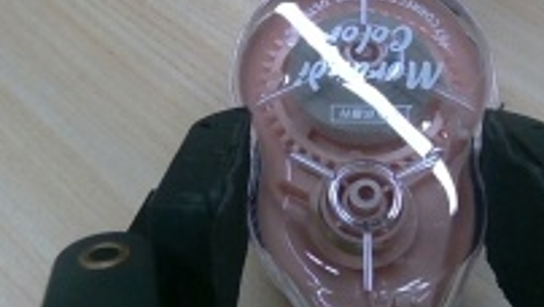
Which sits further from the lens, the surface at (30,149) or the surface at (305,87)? My answer is the surface at (30,149).
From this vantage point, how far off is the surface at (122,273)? About 6.5 centimetres.
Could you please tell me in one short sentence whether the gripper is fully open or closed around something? The gripper is closed around an object.
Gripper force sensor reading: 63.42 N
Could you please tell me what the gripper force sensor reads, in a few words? 63.42 N
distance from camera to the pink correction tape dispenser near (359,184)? It's 8.9 centimetres away.
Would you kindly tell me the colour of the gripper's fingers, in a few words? Black or very dark
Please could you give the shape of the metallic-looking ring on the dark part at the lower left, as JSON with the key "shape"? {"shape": "round"}
